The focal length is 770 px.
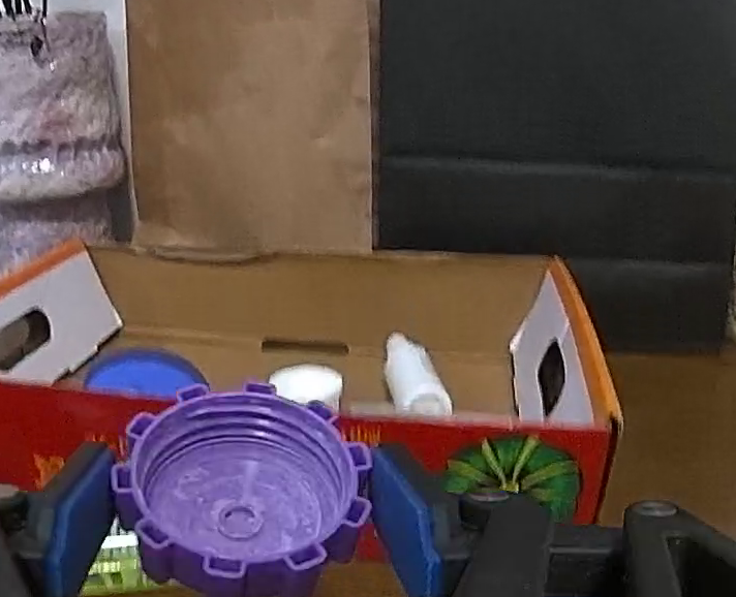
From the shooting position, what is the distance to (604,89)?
19.01 inches

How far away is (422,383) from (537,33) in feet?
0.808

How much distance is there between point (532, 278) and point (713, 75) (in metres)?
0.187

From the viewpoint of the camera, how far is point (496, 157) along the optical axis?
507mm

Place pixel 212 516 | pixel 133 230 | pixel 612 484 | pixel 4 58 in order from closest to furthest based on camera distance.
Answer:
pixel 212 516 < pixel 612 484 < pixel 4 58 < pixel 133 230

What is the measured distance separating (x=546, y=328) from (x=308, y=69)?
263mm

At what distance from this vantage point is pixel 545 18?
477mm

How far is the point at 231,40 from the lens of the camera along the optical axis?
559 mm

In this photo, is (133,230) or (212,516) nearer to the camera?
(212,516)

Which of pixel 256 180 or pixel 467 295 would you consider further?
pixel 256 180

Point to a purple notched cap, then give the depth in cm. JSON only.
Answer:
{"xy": [240, 499], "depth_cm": 14.4}

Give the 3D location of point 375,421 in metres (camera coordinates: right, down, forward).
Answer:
(0.003, 0.045, 0.279)

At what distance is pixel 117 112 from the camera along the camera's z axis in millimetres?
593

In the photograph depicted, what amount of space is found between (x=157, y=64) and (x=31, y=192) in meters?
0.146

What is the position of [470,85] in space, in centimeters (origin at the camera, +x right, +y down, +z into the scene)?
(7.1, -14.0, 49.6)

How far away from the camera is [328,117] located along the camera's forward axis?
55.6 centimetres

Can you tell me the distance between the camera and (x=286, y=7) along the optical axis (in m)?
0.544

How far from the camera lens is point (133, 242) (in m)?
0.621
